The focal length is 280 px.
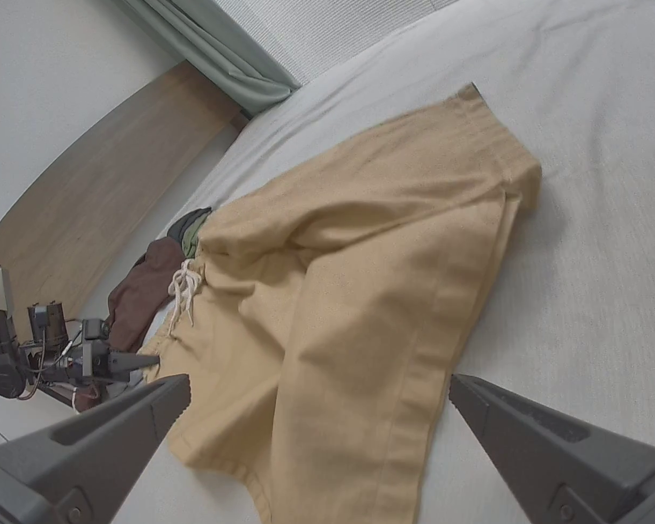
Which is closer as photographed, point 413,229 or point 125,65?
point 413,229

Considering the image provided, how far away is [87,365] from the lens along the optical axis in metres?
0.264

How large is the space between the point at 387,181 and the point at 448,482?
22.4 centimetres

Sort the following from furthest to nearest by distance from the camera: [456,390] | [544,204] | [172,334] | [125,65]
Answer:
[125,65] → [172,334] → [544,204] → [456,390]

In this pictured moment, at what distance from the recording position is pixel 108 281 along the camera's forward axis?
0.792 meters

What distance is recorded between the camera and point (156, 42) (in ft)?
3.104

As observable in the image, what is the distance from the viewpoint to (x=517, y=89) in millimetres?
224

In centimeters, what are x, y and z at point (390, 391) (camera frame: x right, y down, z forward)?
(3.2, 6.6, 13.4)

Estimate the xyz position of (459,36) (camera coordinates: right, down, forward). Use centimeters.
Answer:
(26.1, -42.7, 40.6)

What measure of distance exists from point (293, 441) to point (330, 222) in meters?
0.150

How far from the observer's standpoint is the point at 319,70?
3.582 ft

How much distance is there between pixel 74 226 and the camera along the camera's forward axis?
71.3 cm

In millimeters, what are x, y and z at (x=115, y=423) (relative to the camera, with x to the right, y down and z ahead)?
(-50, 40, 51)

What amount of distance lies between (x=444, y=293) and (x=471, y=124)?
195 mm

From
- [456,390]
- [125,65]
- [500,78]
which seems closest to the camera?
[456,390]

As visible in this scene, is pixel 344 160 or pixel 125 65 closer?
pixel 344 160

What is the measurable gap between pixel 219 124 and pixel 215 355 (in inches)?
48.01

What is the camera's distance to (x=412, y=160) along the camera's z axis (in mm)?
250

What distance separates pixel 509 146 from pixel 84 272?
3.576ft

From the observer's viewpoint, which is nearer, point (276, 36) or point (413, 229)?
point (413, 229)

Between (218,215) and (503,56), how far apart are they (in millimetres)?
474

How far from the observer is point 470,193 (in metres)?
0.169

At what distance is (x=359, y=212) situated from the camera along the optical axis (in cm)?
20.0
